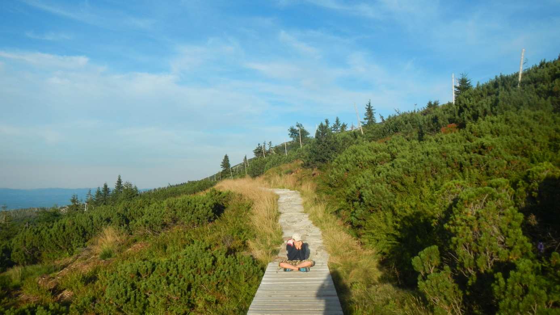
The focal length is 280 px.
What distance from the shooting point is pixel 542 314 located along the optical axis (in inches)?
82.6

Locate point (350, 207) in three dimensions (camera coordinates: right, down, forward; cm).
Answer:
(185, 131, 744)

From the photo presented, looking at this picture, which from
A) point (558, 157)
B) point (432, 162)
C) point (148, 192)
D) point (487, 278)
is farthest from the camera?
point (148, 192)

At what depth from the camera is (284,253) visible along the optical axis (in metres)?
6.47

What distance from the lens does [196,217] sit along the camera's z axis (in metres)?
9.05

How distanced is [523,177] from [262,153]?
189 ft

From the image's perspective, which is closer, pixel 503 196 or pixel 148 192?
pixel 503 196

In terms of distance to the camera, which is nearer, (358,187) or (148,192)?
(358,187)

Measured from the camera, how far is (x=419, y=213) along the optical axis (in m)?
5.01

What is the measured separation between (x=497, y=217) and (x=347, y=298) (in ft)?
8.11

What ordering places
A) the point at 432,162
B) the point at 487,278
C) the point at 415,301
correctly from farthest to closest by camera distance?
the point at 432,162 → the point at 415,301 → the point at 487,278

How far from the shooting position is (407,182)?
603 cm

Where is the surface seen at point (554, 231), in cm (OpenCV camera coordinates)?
(291, 78, 302)

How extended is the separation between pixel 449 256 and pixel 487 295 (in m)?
0.87

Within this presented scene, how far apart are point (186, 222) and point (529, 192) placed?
8273 mm

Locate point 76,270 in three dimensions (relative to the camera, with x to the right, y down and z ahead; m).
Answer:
(-4.85, 2.69, 6.77)

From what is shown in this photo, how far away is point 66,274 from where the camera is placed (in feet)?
22.0

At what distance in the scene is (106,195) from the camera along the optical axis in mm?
59719

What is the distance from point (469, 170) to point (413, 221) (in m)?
1.68

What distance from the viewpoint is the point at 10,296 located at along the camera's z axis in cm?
587

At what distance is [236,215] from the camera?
9.49 metres

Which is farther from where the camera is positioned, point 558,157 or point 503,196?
point 558,157

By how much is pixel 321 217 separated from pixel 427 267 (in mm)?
4795
